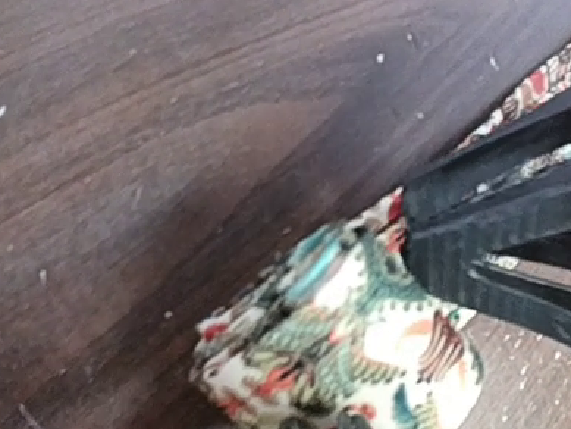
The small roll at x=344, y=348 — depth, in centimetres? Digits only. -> 9.1
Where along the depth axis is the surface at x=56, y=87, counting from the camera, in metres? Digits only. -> 0.125
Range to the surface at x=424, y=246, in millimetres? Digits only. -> 102
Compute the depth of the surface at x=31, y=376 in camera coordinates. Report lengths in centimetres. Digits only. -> 10.8
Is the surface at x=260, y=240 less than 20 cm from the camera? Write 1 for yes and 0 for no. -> 1
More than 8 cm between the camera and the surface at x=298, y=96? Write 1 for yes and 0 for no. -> 1
